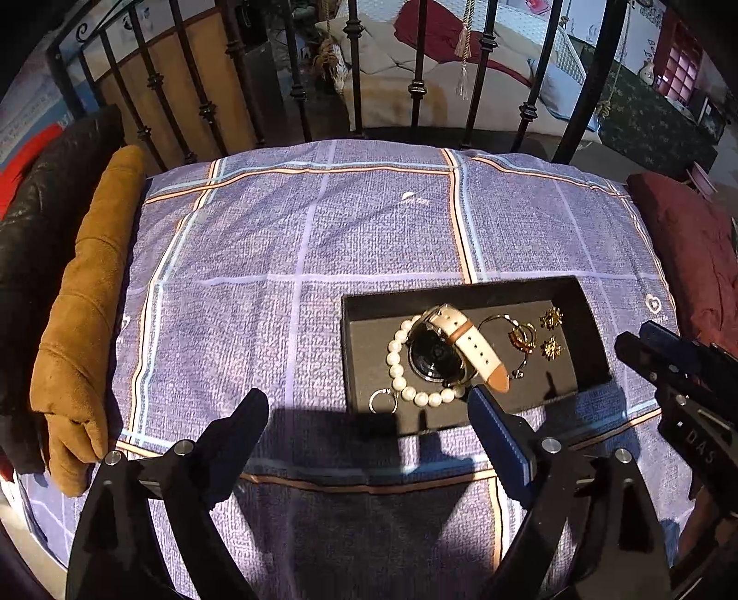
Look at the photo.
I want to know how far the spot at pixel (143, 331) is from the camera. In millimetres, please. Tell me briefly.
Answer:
The depth of the spot at pixel (143, 331) is 210 millimetres.
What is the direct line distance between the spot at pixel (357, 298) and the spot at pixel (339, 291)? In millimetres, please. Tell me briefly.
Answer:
Going straight from the spot at pixel (357, 298) to the spot at pixel (339, 291) covers 46 millimetres.
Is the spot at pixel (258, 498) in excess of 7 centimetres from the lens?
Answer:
Yes.
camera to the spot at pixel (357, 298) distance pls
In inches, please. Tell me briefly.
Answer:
The spot at pixel (357, 298) sits 7.4 inches from the camera.
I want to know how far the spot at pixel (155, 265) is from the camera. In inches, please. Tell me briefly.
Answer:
The spot at pixel (155, 265) sits 9.6 inches from the camera.
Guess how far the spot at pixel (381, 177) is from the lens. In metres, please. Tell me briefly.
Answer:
From the viewpoint of this photo, the spot at pixel (381, 177) is 0.289 metres away.
